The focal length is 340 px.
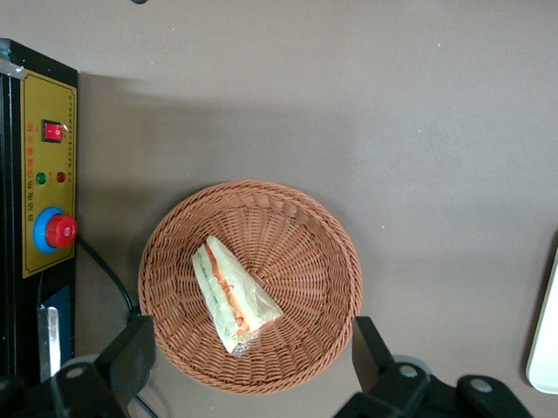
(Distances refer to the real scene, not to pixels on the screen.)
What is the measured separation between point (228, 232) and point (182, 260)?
7.9 centimetres

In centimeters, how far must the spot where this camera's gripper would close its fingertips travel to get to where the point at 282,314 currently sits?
33.8

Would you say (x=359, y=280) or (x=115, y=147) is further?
(x=115, y=147)

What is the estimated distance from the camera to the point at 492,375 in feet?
1.689

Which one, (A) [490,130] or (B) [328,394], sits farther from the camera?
(B) [328,394]

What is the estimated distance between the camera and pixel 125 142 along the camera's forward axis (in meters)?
0.469

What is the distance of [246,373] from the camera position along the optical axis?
0.477 m

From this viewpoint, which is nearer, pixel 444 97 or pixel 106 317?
pixel 444 97

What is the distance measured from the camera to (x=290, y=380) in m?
0.458

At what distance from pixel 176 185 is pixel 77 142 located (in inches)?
5.91

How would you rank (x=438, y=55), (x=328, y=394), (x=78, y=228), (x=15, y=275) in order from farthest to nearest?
(x=328, y=394) > (x=78, y=228) > (x=438, y=55) > (x=15, y=275)

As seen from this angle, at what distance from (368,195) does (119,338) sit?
1.318ft

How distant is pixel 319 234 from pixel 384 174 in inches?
4.95

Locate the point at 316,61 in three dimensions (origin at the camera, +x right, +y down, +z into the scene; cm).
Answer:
(4.8, -20.4, 45.2)

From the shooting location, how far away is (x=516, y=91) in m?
0.455

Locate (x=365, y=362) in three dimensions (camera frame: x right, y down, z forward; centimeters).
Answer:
(3.1, 5.5, 12.5)

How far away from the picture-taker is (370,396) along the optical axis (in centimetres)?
8.9

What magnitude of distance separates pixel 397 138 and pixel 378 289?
0.218 metres

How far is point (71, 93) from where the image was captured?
0.438 m

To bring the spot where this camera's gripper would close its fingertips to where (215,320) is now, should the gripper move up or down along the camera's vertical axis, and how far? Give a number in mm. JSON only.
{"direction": "down", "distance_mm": 73}

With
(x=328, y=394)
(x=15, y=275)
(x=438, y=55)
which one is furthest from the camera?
(x=328, y=394)

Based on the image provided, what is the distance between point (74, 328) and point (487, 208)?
63.1cm

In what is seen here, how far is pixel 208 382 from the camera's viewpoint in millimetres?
461

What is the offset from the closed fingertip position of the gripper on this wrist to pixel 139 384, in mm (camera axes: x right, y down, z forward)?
(-43, 15, -31)

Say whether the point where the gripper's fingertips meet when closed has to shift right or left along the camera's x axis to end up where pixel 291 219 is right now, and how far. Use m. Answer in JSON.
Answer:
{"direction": "right", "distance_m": 0.026}

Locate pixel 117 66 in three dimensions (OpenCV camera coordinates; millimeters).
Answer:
(-222, -199, 455)

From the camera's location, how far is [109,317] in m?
0.505
